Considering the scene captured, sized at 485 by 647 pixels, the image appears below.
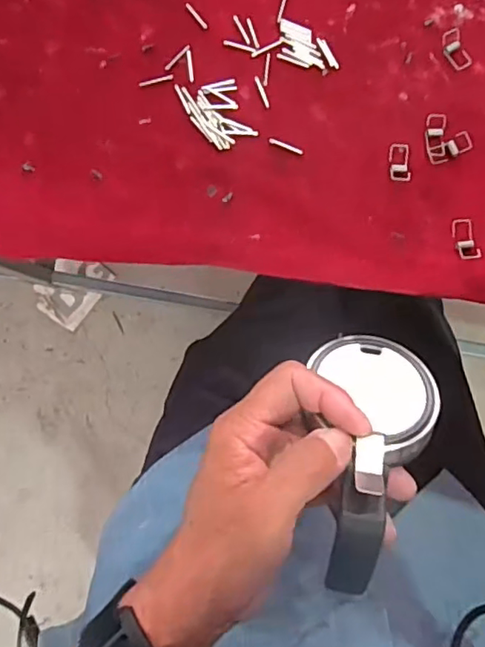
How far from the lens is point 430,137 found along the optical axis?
12.60 inches

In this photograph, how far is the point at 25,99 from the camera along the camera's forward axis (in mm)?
324

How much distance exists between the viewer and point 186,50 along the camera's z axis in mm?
326

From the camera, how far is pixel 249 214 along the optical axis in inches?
12.58

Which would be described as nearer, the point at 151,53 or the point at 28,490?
the point at 151,53

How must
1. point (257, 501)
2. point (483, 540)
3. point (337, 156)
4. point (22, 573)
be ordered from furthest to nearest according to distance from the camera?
1. point (22, 573)
2. point (483, 540)
3. point (337, 156)
4. point (257, 501)

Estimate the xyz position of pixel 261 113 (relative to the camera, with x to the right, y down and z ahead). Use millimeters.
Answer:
(11, -124, 323)

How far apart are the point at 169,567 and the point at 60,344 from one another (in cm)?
83.3

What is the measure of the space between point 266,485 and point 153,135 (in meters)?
0.201

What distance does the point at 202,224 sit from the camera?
0.321 metres

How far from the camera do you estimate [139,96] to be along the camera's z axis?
1.065ft

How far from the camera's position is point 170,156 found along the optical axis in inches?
12.74

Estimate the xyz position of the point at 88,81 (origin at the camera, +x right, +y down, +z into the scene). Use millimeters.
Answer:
(-92, -145, 325)

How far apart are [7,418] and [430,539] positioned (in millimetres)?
825

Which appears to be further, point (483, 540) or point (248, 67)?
point (483, 540)

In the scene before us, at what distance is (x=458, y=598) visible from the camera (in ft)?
1.476

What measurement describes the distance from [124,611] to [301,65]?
0.304 metres

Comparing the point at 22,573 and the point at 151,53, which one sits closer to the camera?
the point at 151,53

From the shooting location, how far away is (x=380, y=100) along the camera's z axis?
1.059 feet

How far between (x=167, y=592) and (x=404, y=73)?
11.99 inches

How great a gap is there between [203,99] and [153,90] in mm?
30

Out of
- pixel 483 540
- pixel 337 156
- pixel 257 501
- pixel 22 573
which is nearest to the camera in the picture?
pixel 257 501

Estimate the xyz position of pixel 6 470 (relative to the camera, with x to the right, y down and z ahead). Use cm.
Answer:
(-42.6, 26.0, 105.9)
